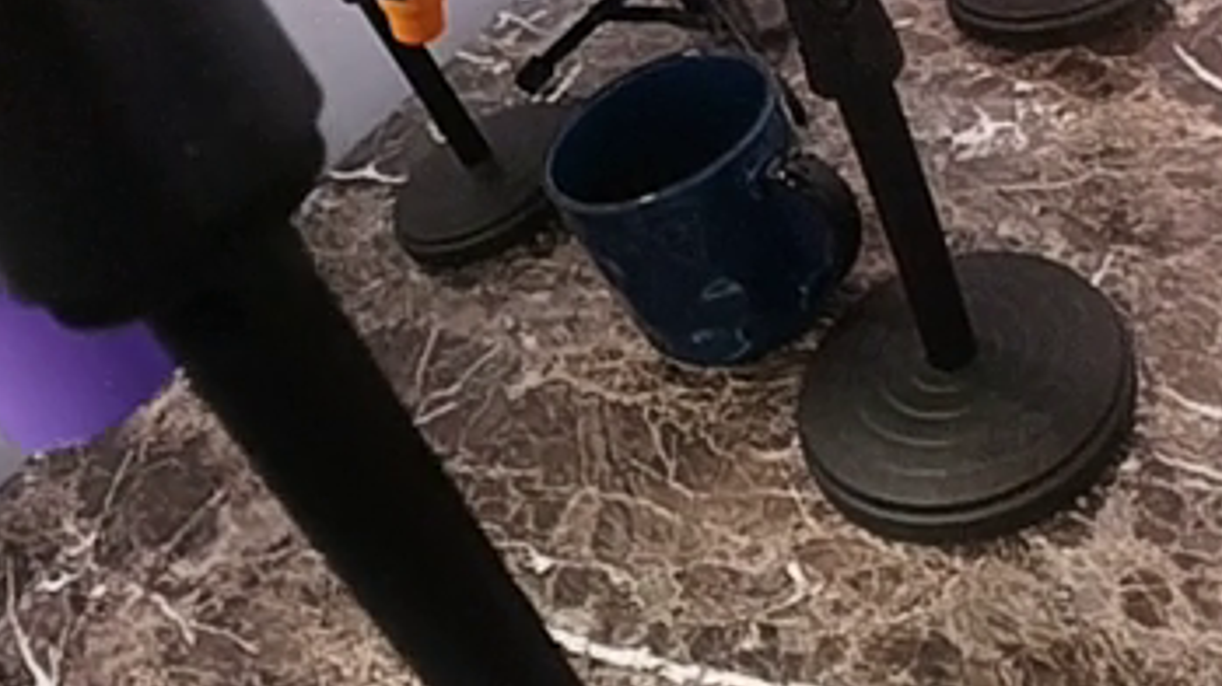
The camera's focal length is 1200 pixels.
Compared with the navy mug, is the stand at (x=971, y=400) on the right or the left in the picture? Answer in JSON. -> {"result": "right"}
To land on the navy mug, should the stand at (x=971, y=400) move up or down on screen? Answer in JSON. -> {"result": "up"}
